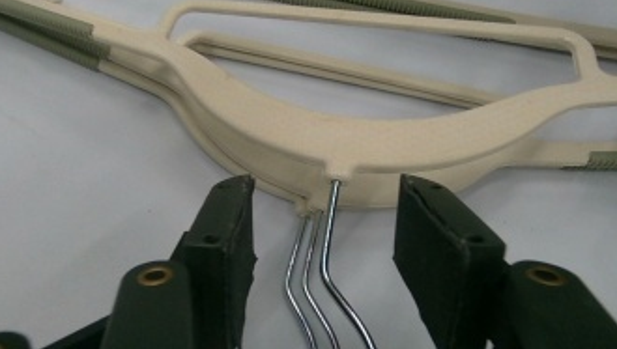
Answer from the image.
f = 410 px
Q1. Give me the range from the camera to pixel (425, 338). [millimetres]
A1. About 131 mm

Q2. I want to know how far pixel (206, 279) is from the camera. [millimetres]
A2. About 72 mm

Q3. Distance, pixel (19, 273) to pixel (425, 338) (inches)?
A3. About 5 in

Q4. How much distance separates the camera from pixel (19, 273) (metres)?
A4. About 0.13 m

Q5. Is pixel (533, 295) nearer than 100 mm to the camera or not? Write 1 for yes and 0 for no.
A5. 1

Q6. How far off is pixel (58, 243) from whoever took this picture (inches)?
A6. About 5 in

